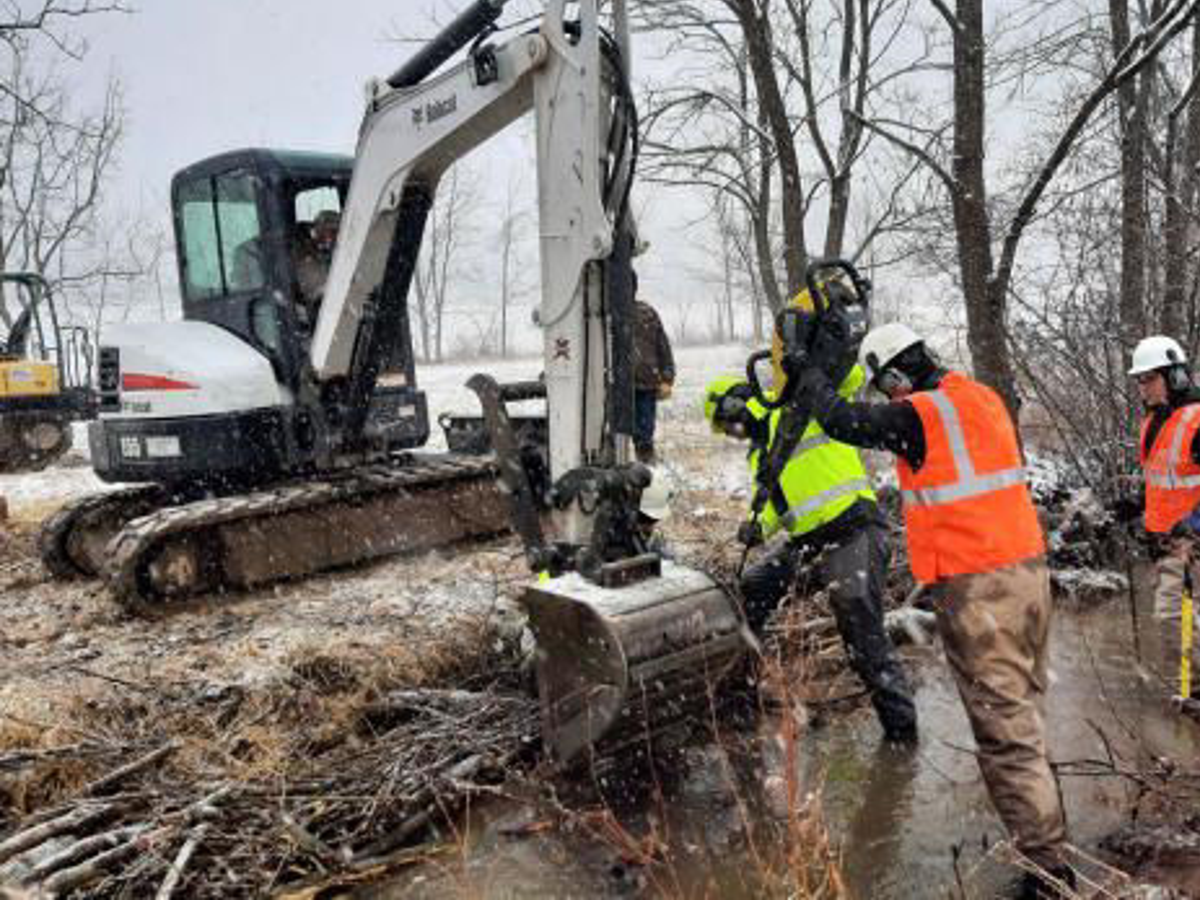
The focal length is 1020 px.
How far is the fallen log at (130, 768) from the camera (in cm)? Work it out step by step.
Opposite edges: (86, 795), (177, 744)
Physical size ≈ 42.1 cm
Size in the image = √((177 - 86)² + (795 - 744)²) = 104 px
Distance = focal length · physical size / size in the image = 1020 · 42.1 / 104 = 412.9 cm
